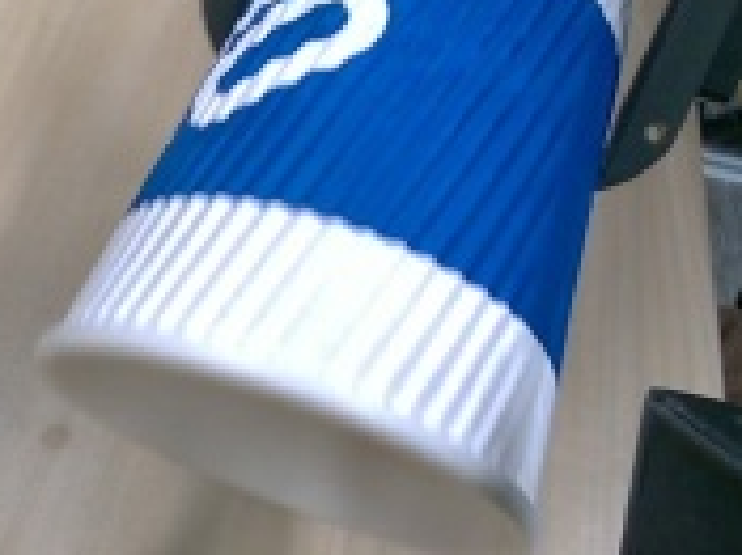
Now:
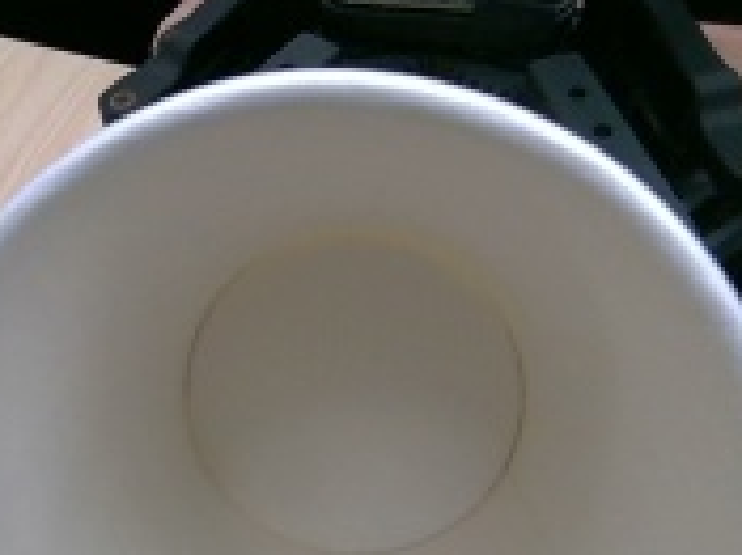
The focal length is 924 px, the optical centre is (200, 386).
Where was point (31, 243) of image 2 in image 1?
moved
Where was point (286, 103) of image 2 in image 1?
moved
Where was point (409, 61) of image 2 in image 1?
out of view
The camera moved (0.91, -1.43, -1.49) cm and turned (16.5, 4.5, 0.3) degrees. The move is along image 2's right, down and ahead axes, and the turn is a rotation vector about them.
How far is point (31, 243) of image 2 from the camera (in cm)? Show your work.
Same point in image 1: it moved, so can't triangulate
Depth by eye ≈ 6.9 cm
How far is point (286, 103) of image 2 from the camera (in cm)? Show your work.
Same point in image 1: it moved, so can't triangulate
Depth by eye ≈ 6.5 cm
